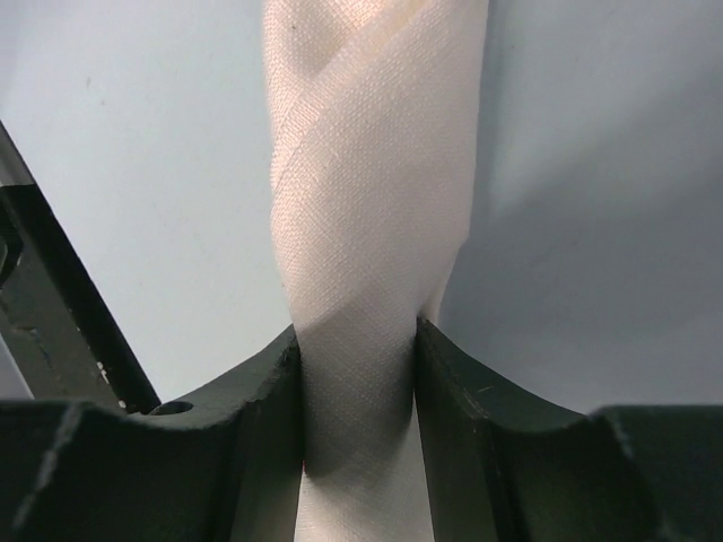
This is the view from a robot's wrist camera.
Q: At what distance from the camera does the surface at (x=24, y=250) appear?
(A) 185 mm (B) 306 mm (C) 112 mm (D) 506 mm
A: (B)
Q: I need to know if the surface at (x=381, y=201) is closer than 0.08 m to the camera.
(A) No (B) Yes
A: (A)
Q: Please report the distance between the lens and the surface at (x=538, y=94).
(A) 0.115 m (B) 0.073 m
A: (A)
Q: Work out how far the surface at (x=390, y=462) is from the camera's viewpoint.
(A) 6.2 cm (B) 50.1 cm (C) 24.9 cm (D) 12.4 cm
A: (D)
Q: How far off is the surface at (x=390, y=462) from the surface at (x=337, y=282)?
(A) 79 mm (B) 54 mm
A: (B)
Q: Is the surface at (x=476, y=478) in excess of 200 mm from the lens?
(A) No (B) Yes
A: (A)
